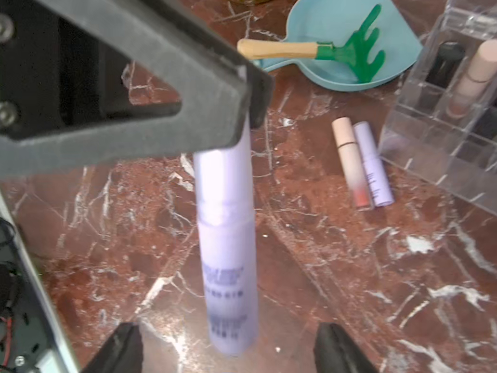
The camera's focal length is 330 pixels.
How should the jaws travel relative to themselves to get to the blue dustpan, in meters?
Move the gripper 0.126 metres right, 0.050 metres up and 0.377 metres forward.
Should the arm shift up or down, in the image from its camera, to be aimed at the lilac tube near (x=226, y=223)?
It's up.
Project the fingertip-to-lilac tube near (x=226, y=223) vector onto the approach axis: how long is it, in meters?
0.012 metres more.
